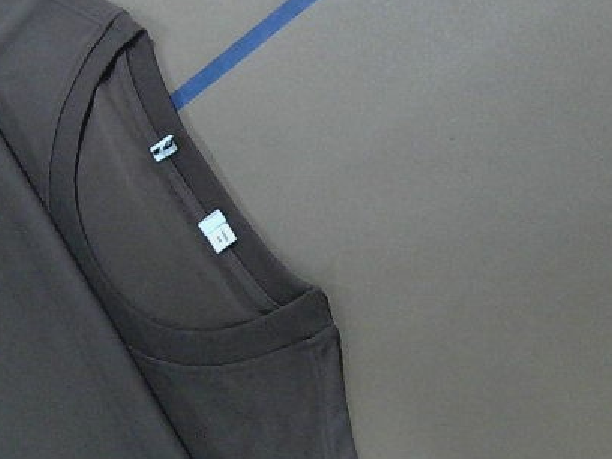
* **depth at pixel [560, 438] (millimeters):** 284
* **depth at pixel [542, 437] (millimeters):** 286
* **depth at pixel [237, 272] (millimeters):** 339
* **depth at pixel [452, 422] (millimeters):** 299
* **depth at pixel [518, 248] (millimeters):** 295
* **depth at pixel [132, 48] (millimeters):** 369
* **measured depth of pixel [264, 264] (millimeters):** 335
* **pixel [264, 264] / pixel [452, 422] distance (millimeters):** 111
